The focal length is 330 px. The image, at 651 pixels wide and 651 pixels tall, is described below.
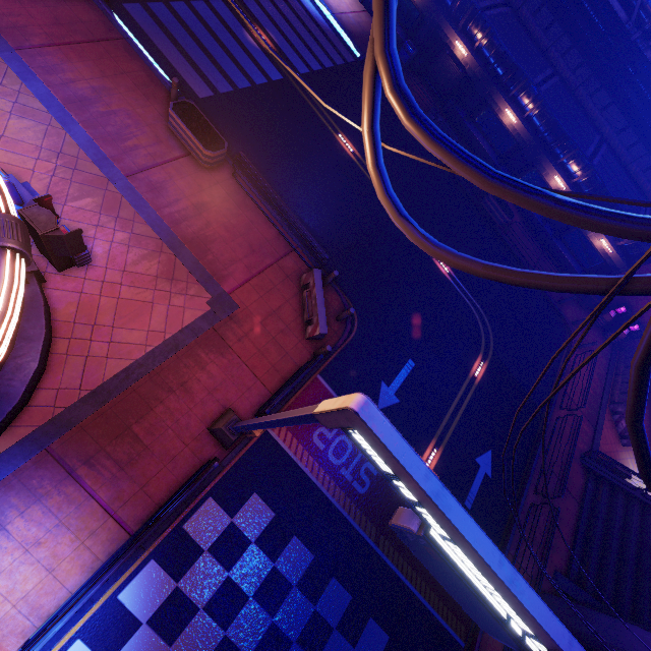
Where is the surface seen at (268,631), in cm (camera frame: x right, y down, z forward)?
(-157, 833, 888)

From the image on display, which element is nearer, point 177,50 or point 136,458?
point 136,458

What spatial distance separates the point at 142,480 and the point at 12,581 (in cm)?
281

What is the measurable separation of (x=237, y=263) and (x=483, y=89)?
19731 millimetres

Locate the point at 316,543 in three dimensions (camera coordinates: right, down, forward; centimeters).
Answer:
(-27, 680, 1015)

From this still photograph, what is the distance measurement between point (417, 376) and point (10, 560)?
1322 centimetres

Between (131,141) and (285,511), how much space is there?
13.2m

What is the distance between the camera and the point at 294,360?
11.5 meters

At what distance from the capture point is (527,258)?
21422 millimetres

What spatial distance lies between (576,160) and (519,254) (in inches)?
239

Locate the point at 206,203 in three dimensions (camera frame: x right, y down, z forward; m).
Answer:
(-4.27, -4.38, 11.72)

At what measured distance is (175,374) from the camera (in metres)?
9.55

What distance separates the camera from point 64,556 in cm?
736

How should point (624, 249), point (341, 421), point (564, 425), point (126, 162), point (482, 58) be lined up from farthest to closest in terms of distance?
point (624, 249) > point (482, 58) > point (564, 425) > point (126, 162) > point (341, 421)

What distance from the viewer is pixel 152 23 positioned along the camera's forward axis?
521 inches

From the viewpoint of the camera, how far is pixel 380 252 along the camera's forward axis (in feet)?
50.6

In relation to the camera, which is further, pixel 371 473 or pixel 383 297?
pixel 383 297

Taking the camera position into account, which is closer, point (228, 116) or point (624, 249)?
point (228, 116)

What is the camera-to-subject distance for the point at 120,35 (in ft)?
39.9

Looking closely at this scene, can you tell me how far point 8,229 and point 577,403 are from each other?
2473cm

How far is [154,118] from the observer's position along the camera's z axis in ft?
38.6

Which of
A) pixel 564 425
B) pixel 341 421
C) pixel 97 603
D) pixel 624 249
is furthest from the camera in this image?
pixel 624 249

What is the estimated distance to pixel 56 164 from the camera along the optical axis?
9.77m
